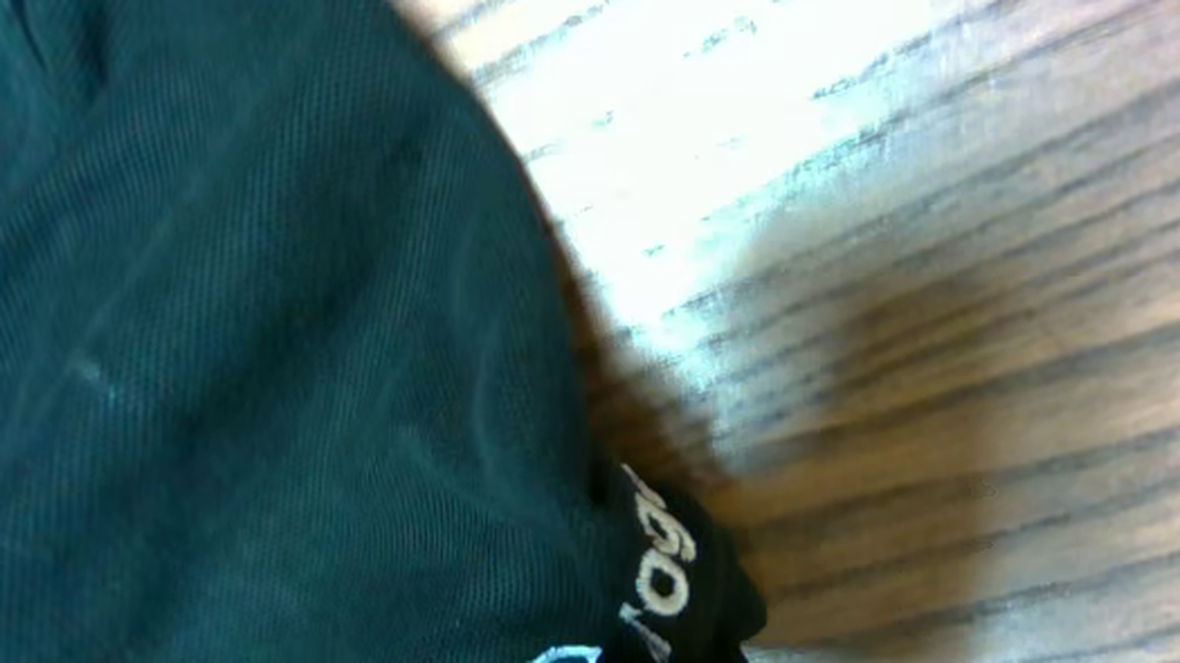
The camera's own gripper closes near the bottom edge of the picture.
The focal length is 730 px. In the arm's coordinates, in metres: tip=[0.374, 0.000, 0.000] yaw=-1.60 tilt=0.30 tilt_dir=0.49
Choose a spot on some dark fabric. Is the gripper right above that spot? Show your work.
Dark fabric: pixel (300, 513)
Where the gripper would land: (677, 628)
Gap right in the image ≈ -0.057 m
Gap up in the image ≈ 0.013 m
Image right, in the arm's axes = (cos(yaw), sin(yaw)) = (cos(-1.60), sin(-1.60)) = (-0.029, -1.000)
Image up, in the arm's axes = (-sin(yaw), cos(yaw)) = (1.000, -0.029)
Move = gap right × image right + gap up × image up = -0.057 × (-0.029, -1.000) + 0.013 × (1.000, -0.029) = (0.015, 0.057) m
New position = tip + move = (0.374, 0.000) + (0.015, 0.057) = (0.389, 0.057) m
Length of the move = √(0.015² + 0.057²) = 0.059 m
Lined up (within 0.02 m)? 0.059 ≥ 0.02, so no
